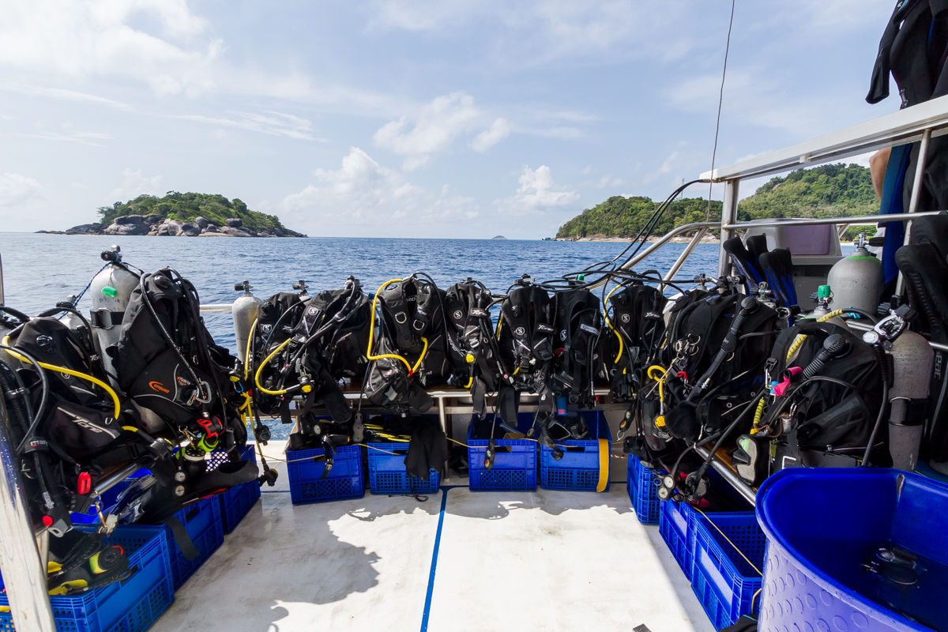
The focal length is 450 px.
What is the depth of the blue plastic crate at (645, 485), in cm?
231.8
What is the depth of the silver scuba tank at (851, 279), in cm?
185.0
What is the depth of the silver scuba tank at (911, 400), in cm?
126.7
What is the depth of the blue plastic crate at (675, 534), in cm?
202.7
